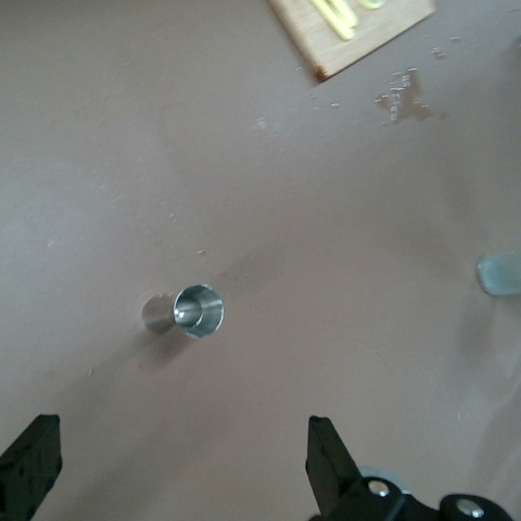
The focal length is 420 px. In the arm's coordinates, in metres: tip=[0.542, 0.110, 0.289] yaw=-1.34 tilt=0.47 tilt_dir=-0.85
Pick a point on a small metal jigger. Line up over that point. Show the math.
Small metal jigger: pixel (202, 297)
Where the gripper would land: (85, 359)
Offset right in the image: about 0.090 m
Offset up in the image: about 0.060 m
Image right, in the arm's axes = (cos(yaw), sin(yaw)) = (cos(-1.34), sin(-1.34)) = (0.229, -0.973)
Image up, in the arm's axes = (-sin(yaw), cos(yaw)) = (0.973, 0.229)
Move = offset right * image right + offset up * image up = 0.090 * (0.229, -0.973) + 0.060 * (0.973, 0.229) = (0.079, -0.074) m
Target = tip + move = (0.542, 0.110) + (0.079, -0.074) = (0.621, 0.036) m
Length of the move = sqrt(0.079^2 + (-0.074)^2) = 0.108 m
Lined up already (within 0.02 m)? 0.108 >= 0.02, so no
